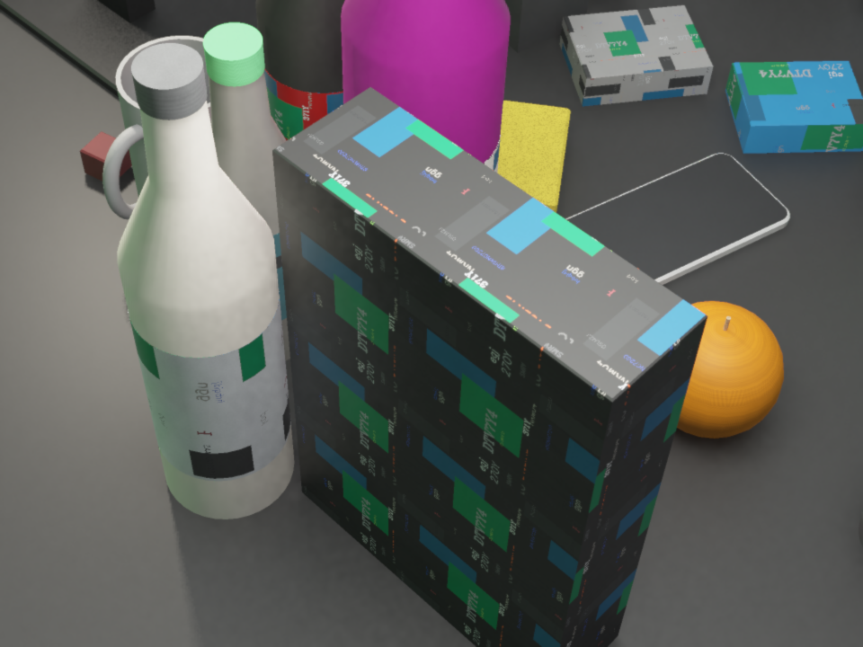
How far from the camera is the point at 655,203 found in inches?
37.31

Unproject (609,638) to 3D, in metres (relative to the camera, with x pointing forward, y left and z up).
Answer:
(0.734, -0.095, -0.168)

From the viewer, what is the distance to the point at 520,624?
26.86 inches

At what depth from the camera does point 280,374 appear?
728mm

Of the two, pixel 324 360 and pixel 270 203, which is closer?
pixel 324 360

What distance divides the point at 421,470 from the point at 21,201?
0.42 metres

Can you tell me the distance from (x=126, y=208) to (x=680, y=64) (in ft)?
1.37

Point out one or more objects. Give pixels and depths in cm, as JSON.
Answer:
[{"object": "phone", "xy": [686, 217], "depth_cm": 94.0}]

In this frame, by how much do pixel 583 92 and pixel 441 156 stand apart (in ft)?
1.46

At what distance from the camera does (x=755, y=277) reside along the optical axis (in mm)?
918

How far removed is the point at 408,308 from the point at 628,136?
1.526ft

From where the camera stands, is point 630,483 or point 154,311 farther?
point 154,311

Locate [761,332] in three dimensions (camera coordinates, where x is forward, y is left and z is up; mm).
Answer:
(796, -191, -5)

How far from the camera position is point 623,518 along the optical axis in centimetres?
61.6

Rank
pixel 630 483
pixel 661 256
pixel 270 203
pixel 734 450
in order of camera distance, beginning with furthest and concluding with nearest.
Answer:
pixel 661 256, pixel 734 450, pixel 270 203, pixel 630 483

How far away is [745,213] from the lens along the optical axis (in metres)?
0.94

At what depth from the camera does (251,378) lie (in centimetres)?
70.1

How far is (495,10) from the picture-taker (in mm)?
699
